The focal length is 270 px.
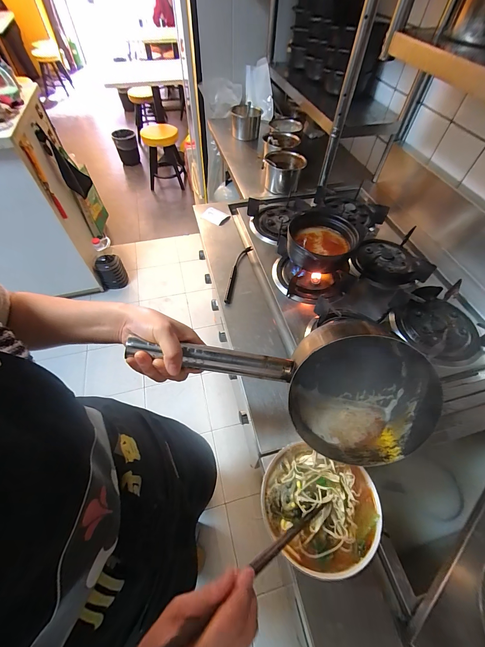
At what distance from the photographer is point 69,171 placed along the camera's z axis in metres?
1.47

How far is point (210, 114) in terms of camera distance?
5.205 ft

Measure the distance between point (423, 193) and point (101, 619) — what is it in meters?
1.43

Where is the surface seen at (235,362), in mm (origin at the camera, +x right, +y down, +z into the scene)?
(-9, 49, 337)

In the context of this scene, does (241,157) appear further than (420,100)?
Yes

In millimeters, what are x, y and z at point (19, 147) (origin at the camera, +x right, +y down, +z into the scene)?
(-942, -743, 1128)

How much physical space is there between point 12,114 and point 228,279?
1192mm

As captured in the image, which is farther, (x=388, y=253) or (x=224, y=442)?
(x=224, y=442)

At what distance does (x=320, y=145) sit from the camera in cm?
145.3

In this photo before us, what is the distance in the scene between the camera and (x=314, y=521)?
39.7cm

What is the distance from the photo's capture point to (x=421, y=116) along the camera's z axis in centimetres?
93.6

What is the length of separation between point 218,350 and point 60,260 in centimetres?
148.3

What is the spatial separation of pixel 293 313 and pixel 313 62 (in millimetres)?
1248

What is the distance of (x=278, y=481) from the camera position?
1.391 ft

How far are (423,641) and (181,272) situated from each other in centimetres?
184.4

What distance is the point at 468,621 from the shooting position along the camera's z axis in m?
0.41

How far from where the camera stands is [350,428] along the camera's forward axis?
39.8 cm

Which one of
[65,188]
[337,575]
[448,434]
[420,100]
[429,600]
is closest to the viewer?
[337,575]

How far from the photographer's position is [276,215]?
0.93 metres

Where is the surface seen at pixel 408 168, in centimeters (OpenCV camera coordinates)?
(70.0, -65.5, 113.0)

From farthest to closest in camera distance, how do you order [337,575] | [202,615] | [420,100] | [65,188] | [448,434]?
[65,188] → [420,100] → [448,434] → [337,575] → [202,615]

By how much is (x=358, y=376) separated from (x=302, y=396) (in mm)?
95

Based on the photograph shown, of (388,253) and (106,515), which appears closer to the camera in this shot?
(106,515)
